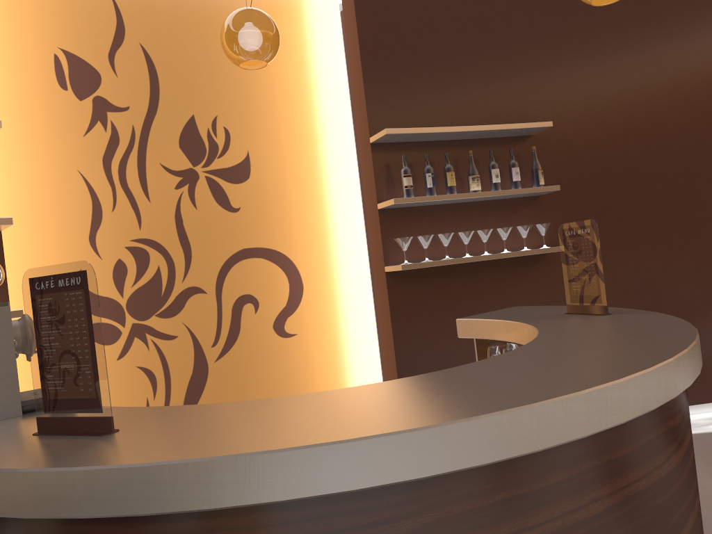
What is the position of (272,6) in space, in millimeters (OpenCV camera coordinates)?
(-633, -1966, 4656)

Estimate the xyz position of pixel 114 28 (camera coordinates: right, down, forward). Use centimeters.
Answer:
(-159, -157, 407)

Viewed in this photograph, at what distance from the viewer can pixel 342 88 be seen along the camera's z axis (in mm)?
4922

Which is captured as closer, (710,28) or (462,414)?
(462,414)

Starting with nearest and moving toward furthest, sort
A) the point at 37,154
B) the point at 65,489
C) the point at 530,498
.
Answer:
the point at 65,489, the point at 530,498, the point at 37,154

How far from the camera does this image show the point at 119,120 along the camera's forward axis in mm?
4053

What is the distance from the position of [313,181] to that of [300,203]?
8.2 inches

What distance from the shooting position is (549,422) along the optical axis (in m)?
1.29

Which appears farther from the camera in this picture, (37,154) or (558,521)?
(37,154)

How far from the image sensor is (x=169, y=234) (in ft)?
13.7

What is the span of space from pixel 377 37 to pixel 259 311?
2.07 metres

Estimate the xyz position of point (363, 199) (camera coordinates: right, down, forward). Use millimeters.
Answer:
(67, -626, 5695)

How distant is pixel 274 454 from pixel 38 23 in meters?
3.75

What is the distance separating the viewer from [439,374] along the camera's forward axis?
1718mm

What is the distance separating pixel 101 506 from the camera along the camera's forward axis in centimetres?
118

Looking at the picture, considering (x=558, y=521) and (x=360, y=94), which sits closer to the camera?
(x=558, y=521)

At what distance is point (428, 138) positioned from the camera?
13.8 ft

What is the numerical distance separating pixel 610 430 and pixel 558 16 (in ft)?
13.0

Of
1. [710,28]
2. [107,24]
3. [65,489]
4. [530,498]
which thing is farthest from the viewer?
[710,28]

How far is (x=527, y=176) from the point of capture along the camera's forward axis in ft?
14.7

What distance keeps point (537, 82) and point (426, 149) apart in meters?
1.04

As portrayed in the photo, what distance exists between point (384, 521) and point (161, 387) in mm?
3172

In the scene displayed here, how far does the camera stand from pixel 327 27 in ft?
16.0
